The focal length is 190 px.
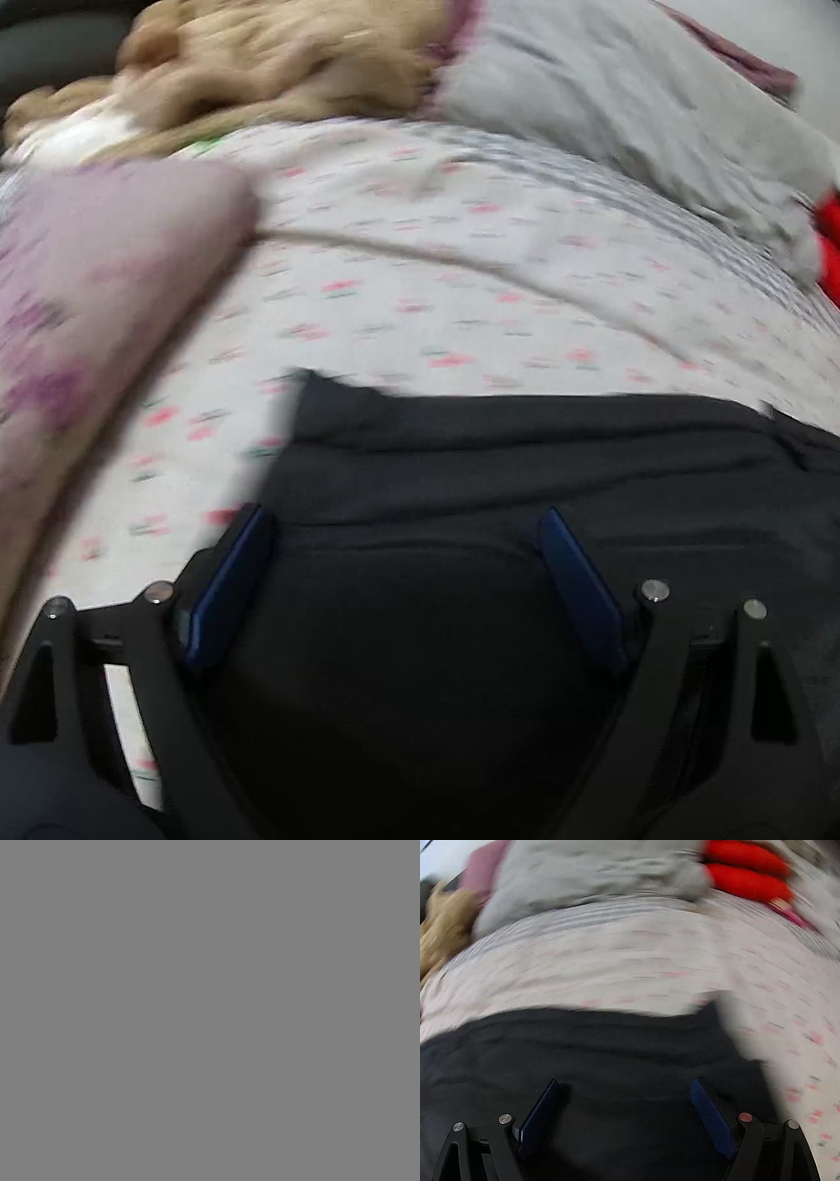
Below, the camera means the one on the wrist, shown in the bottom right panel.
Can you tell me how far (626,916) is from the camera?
0.327 metres

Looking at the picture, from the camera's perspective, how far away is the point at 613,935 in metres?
0.285

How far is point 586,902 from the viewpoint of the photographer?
0.447 meters

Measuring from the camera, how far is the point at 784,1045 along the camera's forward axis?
0.139 m

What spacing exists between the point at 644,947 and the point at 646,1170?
0.834ft

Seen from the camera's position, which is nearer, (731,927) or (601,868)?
(731,927)

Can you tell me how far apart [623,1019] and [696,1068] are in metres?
0.070

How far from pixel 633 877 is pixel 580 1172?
581 millimetres

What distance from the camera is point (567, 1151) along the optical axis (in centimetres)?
8.0

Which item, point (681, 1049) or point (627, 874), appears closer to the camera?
point (681, 1049)

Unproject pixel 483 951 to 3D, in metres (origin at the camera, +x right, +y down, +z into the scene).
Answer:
(-0.350, -0.154, 0.339)

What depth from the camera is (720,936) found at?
0.282 metres

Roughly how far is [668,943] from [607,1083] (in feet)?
0.712

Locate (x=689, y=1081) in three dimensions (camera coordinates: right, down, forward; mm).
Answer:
(40, 46, 115)

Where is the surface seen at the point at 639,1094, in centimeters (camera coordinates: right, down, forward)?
(0.7, 5.3, 11.1)

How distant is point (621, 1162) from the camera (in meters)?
0.077

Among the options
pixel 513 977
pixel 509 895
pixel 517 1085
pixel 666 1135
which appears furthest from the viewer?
pixel 509 895

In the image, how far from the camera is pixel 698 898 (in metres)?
0.471

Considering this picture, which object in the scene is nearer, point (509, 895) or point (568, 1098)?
point (568, 1098)

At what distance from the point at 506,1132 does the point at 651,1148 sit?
2.96 inches

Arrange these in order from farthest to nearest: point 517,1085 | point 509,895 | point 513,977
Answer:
1. point 509,895
2. point 513,977
3. point 517,1085

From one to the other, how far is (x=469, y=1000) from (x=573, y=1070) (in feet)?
0.951

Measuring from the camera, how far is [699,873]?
44.2cm
